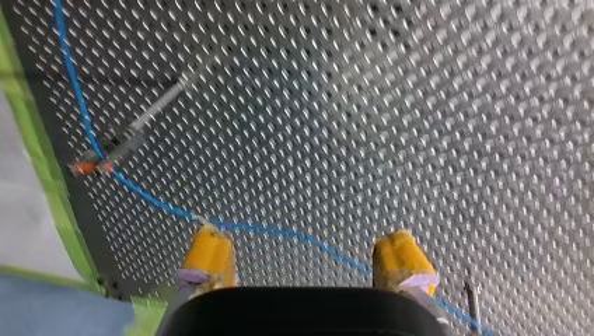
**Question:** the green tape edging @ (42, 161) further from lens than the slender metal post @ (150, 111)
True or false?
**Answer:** True

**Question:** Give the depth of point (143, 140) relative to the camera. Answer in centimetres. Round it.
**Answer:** I'd estimate 51 centimetres.

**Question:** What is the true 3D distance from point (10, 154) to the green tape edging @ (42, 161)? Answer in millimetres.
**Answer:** ~54 millimetres

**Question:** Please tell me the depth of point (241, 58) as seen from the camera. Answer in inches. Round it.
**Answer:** About 16 inches from the camera.

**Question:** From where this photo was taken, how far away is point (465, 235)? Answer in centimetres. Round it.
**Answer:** Maybe 47 centimetres.

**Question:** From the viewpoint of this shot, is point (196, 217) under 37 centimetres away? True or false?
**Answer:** False

